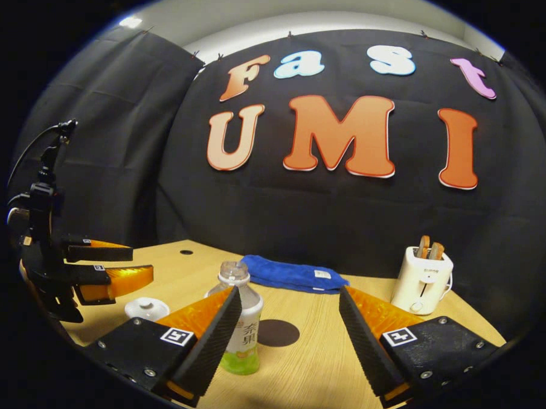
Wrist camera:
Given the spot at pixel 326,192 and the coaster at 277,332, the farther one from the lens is the spot at pixel 326,192.
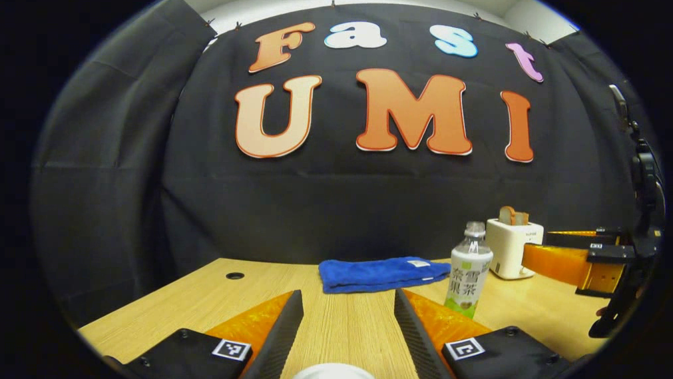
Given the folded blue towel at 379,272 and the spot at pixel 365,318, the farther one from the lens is the folded blue towel at 379,272.
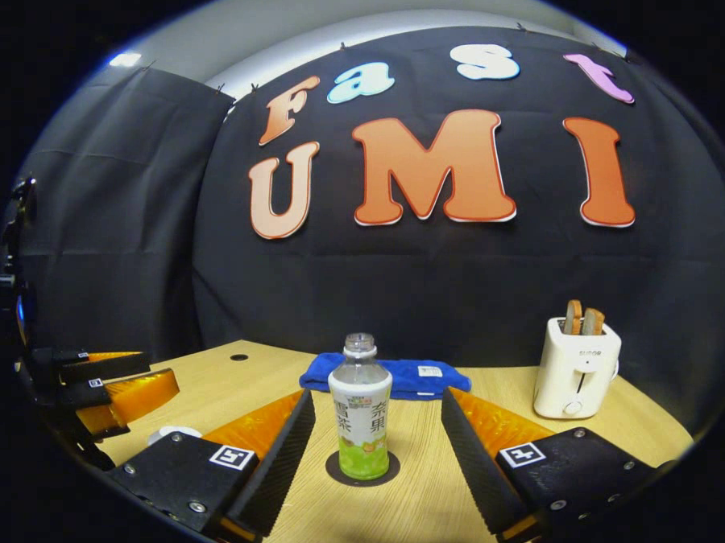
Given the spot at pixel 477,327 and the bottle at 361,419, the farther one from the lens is the spot at pixel 477,327.
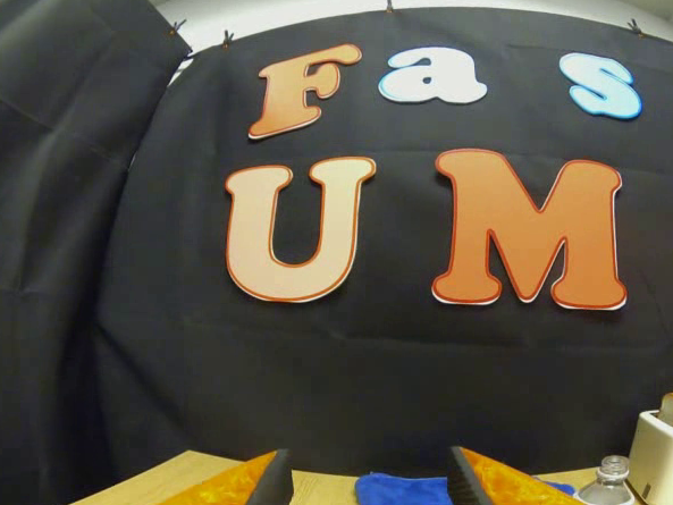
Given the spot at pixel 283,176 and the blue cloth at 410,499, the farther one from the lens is the spot at pixel 283,176.
